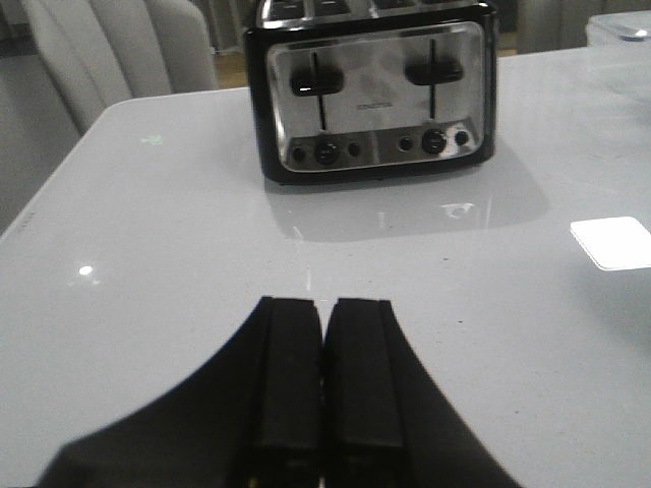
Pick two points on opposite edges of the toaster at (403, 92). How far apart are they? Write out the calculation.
Real size: about 24.9 cm
Opposite edges: (250, 92), (495, 92)
Size in pixels = 495 - 250 = 245 px
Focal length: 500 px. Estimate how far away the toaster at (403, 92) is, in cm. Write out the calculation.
Distance from the camera = focal length * real size / size in pixels = 500 * 24.9 / 245 = 50.8 cm
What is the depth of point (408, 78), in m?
0.49
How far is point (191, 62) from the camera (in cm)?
152.3
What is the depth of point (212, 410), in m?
0.07
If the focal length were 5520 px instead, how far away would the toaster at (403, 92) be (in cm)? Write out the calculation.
Distance from the camera = focal length * real size / size in pixels = 5520 * 24.9 / 245 = 561.0 cm
